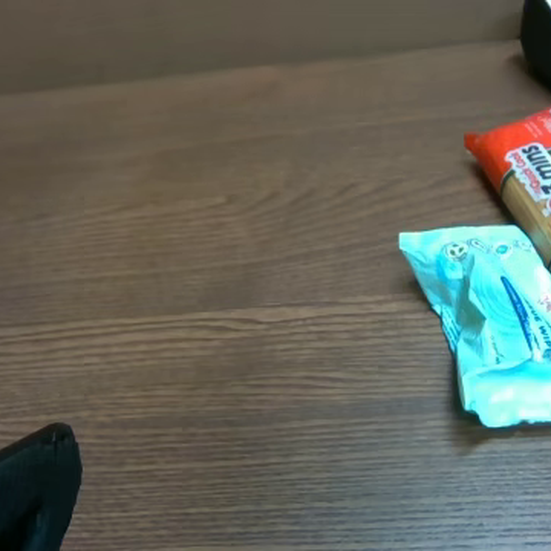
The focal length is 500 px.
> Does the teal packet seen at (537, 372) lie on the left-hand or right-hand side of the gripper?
Right.
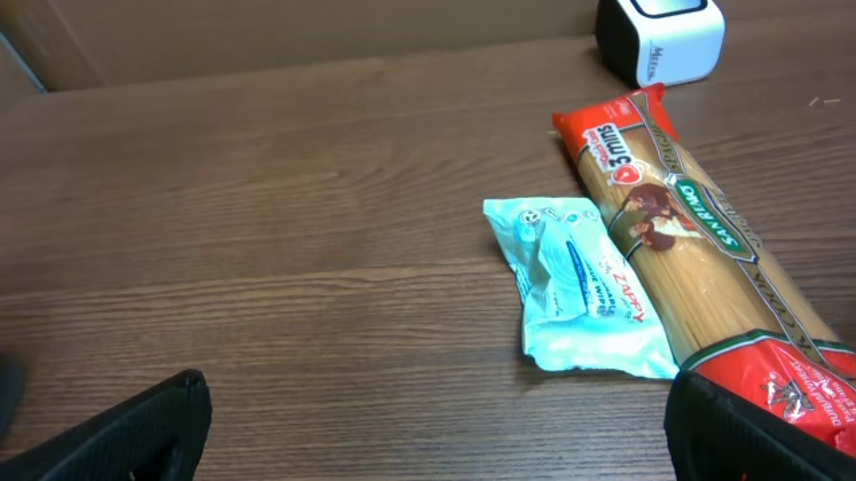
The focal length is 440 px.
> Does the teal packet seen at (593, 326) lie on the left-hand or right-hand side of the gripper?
Right.
